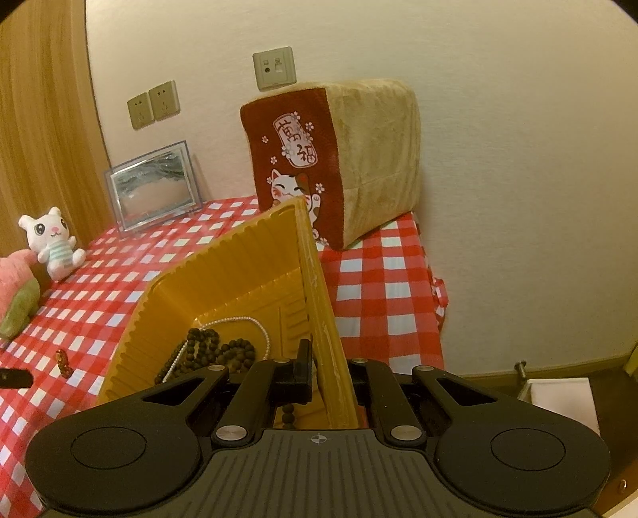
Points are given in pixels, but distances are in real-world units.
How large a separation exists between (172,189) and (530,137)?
802 mm

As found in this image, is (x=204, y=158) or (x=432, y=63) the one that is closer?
(x=432, y=63)

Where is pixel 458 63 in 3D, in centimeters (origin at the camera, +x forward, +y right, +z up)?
(42.6, 27.3, 41.4)

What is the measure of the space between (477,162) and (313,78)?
0.379m

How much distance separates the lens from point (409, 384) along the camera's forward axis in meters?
0.083

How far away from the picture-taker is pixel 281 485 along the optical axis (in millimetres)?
42

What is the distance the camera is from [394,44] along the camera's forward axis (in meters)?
0.433

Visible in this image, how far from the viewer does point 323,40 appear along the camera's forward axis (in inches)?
17.78

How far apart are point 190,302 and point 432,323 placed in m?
0.258

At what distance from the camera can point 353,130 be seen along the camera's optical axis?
12.71 inches

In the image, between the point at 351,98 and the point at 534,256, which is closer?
the point at 351,98

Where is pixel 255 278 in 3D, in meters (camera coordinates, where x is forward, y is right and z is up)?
(0.308, -0.066, -0.003)

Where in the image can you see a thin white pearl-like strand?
(266, 337)

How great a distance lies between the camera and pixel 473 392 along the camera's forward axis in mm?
69

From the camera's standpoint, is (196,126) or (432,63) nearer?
(432,63)

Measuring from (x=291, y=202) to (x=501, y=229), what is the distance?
0.565 metres

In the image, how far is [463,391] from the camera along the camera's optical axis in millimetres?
71

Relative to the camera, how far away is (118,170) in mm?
540
